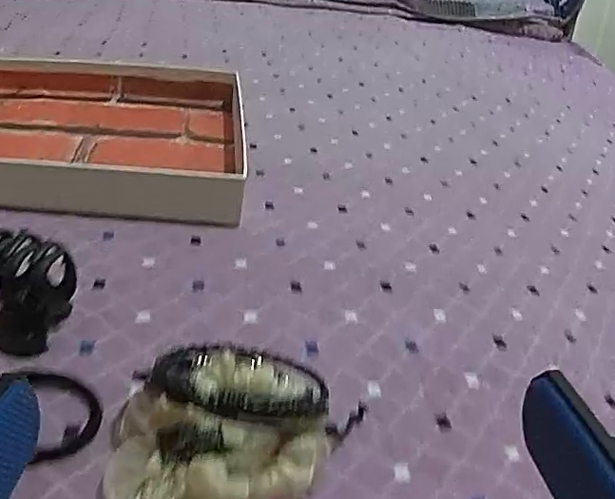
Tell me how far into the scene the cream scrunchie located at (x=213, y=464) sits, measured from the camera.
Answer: Roughly 0.189 meters
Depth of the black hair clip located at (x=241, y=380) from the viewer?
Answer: Roughly 0.222 meters
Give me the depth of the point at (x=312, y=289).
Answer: Roughly 0.331 meters
